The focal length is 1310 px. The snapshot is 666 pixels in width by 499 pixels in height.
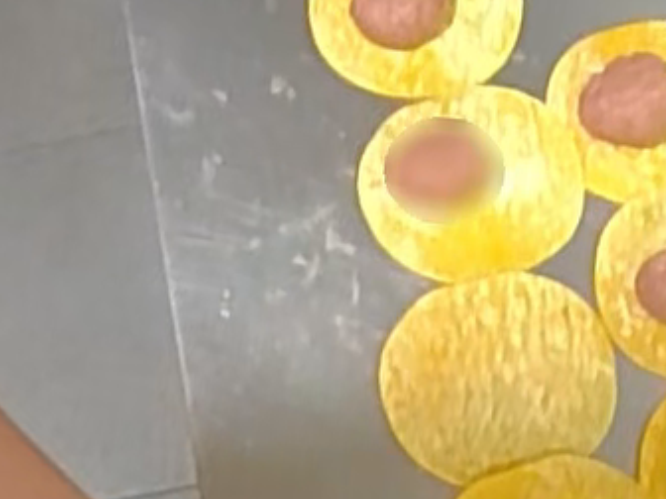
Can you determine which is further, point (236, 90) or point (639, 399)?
point (236, 90)

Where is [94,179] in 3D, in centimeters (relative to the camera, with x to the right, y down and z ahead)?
(-24.4, -7.2, 135.6)

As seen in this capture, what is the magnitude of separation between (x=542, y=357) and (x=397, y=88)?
124mm

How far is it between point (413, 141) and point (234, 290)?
89 mm

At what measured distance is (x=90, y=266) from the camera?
1.397 meters

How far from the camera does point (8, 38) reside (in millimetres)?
1434

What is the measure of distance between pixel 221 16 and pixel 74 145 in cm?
85.1

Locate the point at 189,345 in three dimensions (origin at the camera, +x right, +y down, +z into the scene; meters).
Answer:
(-0.054, 0.037, 0.500)

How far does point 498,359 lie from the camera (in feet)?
1.580

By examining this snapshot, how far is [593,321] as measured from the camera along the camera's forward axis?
1.584ft

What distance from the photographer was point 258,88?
52.9 centimetres

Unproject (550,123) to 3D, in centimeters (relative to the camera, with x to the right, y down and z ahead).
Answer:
(8.6, -5.0, 51.3)

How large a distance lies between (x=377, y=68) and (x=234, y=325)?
119 mm

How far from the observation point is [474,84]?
20.55 inches

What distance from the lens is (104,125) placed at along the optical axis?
1.354 metres

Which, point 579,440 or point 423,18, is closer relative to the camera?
point 579,440

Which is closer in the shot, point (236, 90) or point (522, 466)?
point (522, 466)

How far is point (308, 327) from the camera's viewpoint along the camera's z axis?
493 millimetres

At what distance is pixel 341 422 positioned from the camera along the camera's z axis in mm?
478

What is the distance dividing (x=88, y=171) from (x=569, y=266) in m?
0.932

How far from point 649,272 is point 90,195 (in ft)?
3.158
